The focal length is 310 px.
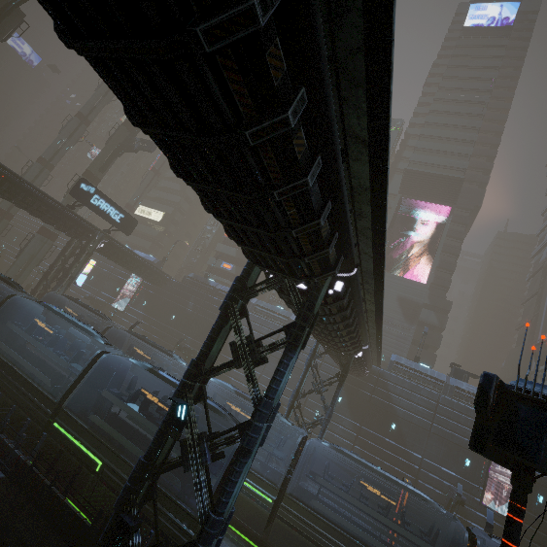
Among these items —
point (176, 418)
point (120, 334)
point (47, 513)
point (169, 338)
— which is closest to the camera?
point (176, 418)

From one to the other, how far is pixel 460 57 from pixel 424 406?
64.8m

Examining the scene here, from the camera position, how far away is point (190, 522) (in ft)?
35.7

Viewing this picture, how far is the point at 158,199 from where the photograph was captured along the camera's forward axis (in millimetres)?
72607

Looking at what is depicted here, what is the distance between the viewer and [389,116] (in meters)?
5.04

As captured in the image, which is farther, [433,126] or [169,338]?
[433,126]

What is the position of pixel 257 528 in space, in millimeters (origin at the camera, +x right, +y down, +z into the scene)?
(-761, 12784, 16109)

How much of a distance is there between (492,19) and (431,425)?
244ft

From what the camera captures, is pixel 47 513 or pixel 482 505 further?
pixel 482 505

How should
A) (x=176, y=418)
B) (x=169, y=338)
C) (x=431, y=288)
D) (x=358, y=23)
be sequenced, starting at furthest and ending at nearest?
1. (x=431, y=288)
2. (x=169, y=338)
3. (x=176, y=418)
4. (x=358, y=23)

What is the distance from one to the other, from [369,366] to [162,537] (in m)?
24.6

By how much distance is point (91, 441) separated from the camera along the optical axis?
1313 centimetres

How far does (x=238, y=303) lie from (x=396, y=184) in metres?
55.6

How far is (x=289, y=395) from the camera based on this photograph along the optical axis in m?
34.7

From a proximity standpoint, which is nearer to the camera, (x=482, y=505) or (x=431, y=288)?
(x=482, y=505)

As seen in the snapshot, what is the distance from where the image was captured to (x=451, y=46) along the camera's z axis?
67.2m

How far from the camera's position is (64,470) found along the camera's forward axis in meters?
13.1

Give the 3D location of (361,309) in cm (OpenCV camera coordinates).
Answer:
(418, 167, 1456)

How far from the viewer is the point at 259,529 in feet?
52.7

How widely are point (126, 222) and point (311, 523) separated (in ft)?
103

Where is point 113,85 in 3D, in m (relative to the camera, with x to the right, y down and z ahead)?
(-2.34, -2.76, 4.55)

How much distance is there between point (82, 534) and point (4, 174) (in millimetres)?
27499

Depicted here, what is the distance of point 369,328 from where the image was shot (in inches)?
778
